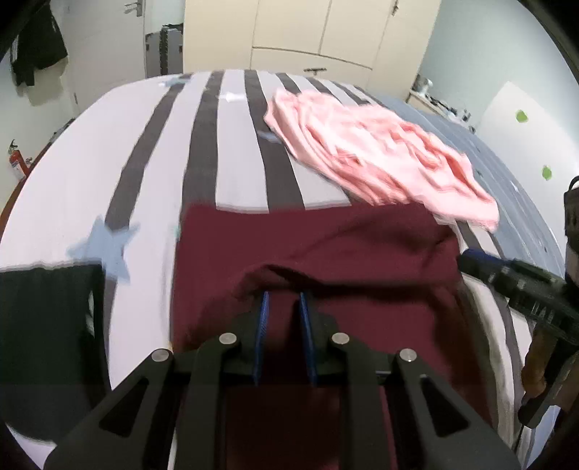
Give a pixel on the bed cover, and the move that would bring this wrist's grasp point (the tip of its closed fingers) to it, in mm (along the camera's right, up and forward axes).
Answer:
(235, 144), offset (-70, 168, 169)

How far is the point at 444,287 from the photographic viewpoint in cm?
15.0

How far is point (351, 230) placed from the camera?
0.562 ft

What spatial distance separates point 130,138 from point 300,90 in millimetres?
428

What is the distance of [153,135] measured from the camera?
297mm

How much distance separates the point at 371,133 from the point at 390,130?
4.2 cm

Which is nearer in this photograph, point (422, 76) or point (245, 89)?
point (245, 89)

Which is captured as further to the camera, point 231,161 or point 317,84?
point 317,84

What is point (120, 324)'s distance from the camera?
14.0 cm

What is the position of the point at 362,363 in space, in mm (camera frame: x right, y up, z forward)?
(26, -42, 62)

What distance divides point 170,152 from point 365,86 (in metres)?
1.47

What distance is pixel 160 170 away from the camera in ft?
0.82

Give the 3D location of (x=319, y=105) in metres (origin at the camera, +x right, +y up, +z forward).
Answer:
(0.066, 0.240, 0.356)

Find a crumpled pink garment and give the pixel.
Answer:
(380, 155)

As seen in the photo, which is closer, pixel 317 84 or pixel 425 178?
pixel 425 178

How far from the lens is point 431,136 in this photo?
36.9 centimetres

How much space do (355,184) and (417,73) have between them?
1723 mm

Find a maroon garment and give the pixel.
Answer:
(325, 235)

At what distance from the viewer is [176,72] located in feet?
3.19

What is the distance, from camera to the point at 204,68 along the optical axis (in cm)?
94.0
